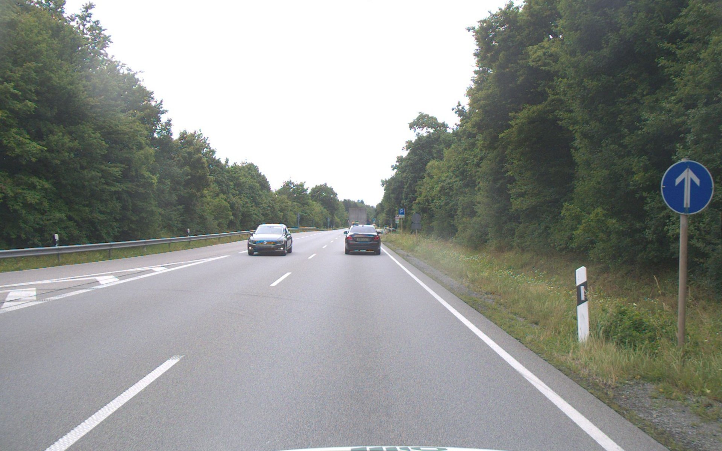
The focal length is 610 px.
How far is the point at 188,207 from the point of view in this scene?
173ft

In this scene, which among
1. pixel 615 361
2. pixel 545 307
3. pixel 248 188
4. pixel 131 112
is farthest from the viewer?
pixel 248 188

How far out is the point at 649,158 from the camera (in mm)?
13532

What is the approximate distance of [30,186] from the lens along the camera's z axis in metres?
26.5

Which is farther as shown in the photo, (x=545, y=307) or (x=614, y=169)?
(x=614, y=169)

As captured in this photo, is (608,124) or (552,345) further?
(608,124)

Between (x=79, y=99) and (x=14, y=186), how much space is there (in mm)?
5819

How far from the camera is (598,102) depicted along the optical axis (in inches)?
581

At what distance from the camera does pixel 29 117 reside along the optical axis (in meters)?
30.6

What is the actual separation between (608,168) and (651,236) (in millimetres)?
2031

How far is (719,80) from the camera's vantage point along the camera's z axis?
1043 centimetres

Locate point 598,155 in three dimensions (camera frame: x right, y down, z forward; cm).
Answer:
(559, -153, 1468)

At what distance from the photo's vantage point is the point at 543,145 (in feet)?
77.5

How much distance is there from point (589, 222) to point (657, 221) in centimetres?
148

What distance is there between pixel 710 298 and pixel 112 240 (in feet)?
104

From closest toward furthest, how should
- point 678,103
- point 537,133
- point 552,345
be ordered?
point 552,345
point 678,103
point 537,133

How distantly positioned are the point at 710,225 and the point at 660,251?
2.53 meters

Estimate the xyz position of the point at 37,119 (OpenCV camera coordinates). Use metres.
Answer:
(-15.68, -4.63, 28.91)

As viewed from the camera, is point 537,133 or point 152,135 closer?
point 537,133

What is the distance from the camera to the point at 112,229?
34.8 metres

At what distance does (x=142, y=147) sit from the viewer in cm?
3805

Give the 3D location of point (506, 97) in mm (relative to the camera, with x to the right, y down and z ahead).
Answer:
(5121, -4345, 22258)

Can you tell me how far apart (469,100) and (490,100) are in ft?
6.92
